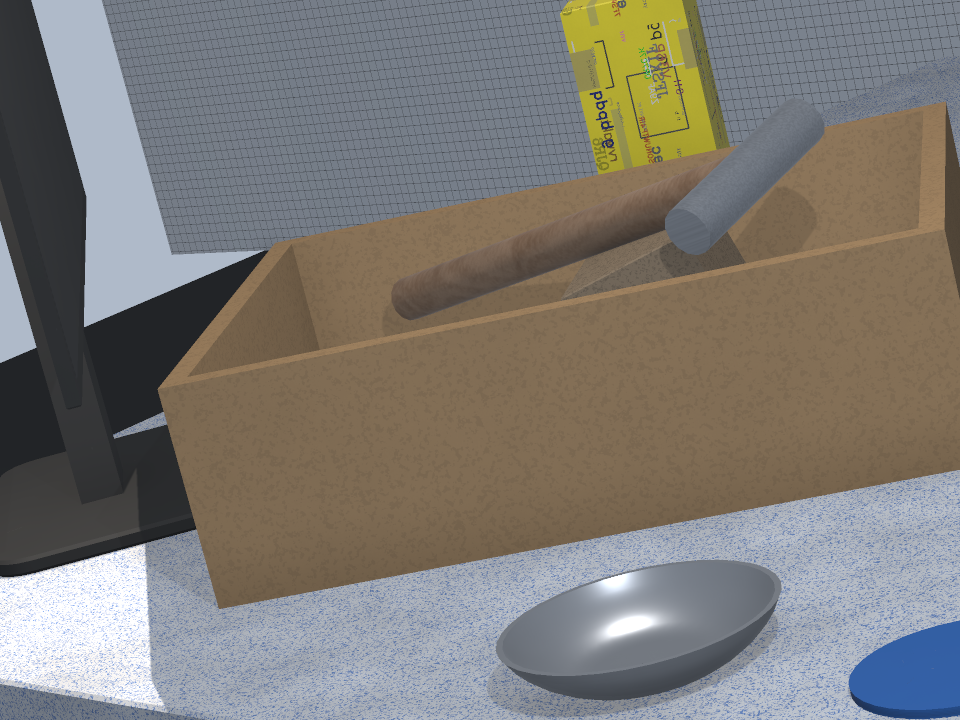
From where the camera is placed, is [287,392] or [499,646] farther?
[287,392]

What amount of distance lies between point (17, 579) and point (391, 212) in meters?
5.04

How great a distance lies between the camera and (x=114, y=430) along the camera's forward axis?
589.2 centimetres

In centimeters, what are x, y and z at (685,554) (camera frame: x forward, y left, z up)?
(157.0, -9.9, -9.4)

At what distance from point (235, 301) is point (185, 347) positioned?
4.63m

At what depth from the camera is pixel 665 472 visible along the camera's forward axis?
5.294 ft

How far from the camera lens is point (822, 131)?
1672 mm

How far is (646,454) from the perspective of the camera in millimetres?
1612

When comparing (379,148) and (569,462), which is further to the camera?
(379,148)

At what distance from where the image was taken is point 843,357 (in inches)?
62.38

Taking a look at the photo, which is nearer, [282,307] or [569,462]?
[569,462]

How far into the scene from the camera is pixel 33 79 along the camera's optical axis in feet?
6.30

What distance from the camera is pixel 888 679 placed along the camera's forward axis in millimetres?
1339

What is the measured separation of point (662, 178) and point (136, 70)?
5432 millimetres

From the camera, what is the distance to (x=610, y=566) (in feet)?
5.18

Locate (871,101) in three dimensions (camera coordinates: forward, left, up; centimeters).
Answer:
(250.8, -30.1, 19.9)

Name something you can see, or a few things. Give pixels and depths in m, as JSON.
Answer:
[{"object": "monitor", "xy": [50, 230], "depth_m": 1.710}]

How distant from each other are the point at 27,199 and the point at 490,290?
30.8 cm
